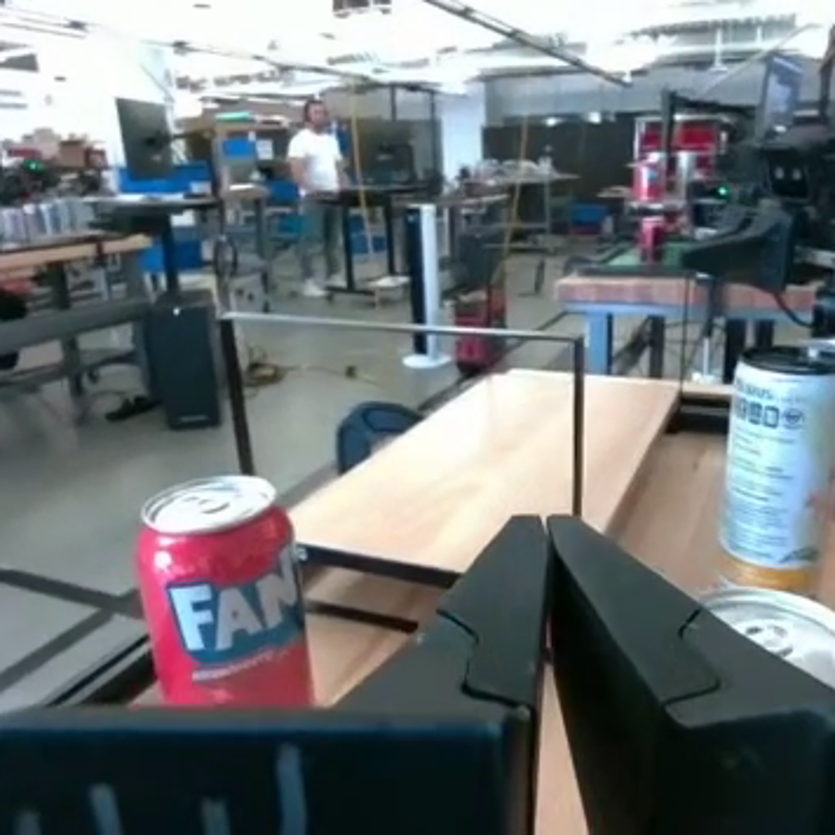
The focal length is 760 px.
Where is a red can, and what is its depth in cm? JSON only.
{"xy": [216, 550], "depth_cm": 29.7}
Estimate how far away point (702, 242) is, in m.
0.57
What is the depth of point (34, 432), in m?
3.62
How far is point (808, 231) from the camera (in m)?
0.57
